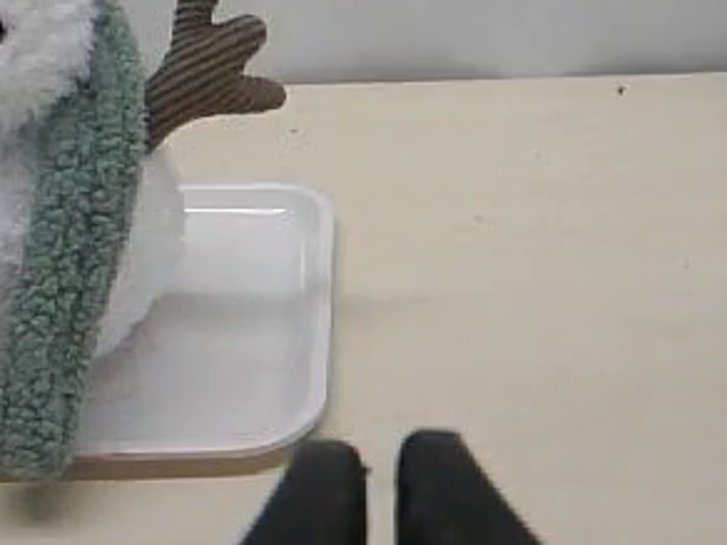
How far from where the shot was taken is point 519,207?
57.7 centimetres

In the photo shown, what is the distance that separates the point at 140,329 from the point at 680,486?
0.215 meters

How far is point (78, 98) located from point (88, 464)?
4.94 inches

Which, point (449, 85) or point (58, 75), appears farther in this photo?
point (449, 85)

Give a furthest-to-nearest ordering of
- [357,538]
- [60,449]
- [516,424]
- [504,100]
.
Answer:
[504,100]
[516,424]
[60,449]
[357,538]

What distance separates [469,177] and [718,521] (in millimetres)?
247

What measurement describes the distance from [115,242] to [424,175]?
23.8 centimetres

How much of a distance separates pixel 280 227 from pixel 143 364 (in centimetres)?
11.6

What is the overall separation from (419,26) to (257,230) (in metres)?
0.199

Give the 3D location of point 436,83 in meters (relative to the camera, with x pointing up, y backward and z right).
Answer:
(0.109, -0.705, 0.042)

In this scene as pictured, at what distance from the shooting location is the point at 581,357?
476 millimetres

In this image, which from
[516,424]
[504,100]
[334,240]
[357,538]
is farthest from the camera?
[504,100]

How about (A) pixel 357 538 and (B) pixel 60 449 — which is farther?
(B) pixel 60 449

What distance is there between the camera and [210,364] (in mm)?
471

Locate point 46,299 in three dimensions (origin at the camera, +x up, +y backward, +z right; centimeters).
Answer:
(-0.9, -38.5, -10.0)

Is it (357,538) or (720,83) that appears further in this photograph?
(720,83)

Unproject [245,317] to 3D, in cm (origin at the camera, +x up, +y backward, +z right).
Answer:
(-1.8, -49.8, -4.8)

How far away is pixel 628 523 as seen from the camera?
0.401 m

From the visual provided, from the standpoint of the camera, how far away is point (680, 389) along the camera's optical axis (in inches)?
18.09

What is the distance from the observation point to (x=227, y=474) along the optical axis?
0.421 metres

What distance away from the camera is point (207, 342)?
0.484m

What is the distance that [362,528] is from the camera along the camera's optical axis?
102 millimetres

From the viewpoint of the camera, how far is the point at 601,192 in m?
0.588
